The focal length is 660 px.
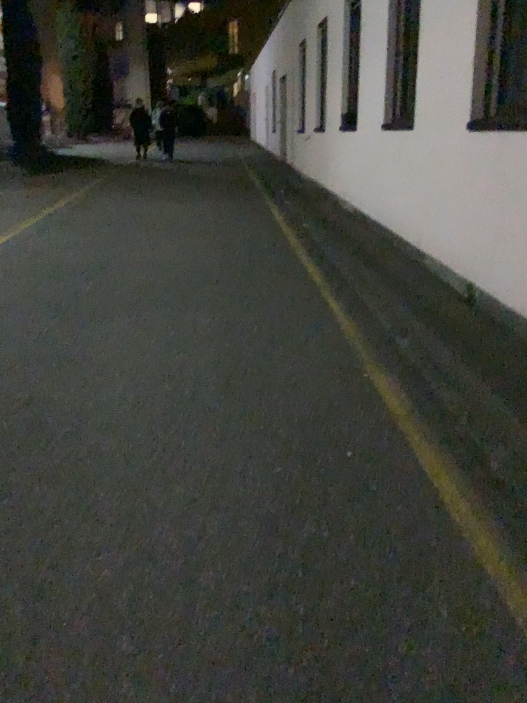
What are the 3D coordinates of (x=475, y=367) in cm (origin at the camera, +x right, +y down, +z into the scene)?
(119, 9, 370)

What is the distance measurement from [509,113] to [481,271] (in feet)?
3.62

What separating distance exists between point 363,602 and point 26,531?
1161 millimetres

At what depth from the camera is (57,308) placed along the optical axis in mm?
4670

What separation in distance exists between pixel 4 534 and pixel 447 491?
5.37ft

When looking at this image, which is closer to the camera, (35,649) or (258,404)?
(35,649)

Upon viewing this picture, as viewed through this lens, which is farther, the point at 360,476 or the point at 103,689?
the point at 360,476

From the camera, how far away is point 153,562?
2132 mm

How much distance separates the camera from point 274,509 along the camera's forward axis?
2.43 metres

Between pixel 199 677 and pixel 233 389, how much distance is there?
1.87m

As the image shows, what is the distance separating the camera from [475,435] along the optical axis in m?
3.01

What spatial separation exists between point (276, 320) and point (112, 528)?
2.48 metres

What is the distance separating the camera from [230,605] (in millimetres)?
1959

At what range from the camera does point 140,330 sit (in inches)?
169

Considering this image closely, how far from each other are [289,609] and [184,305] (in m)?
3.15

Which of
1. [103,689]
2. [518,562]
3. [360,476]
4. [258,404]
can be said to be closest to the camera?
[103,689]

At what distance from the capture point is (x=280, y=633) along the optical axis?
1.86m

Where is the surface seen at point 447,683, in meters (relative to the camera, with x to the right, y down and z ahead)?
(0.47, 0.85, 1.71)

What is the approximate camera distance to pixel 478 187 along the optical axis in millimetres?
4445

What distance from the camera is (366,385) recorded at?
3563mm

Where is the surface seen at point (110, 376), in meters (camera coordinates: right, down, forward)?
(-0.84, 0.14, 3.58)

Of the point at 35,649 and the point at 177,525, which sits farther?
the point at 177,525

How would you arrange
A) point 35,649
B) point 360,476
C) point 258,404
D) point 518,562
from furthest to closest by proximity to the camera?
point 258,404, point 360,476, point 518,562, point 35,649
